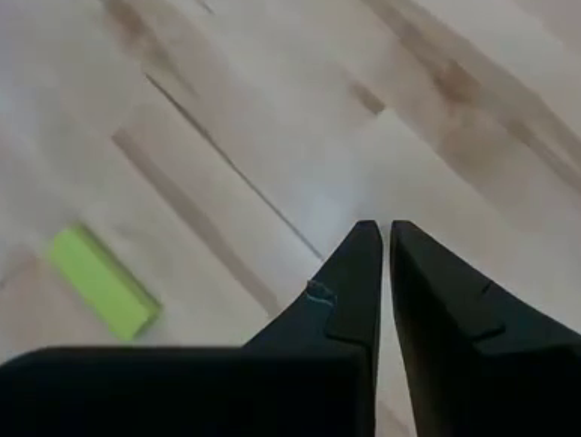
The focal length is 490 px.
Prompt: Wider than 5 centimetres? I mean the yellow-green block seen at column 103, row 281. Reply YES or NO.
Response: NO

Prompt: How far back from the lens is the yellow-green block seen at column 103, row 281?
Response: 28.5 centimetres

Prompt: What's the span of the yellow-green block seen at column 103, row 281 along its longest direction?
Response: 7.7 centimetres

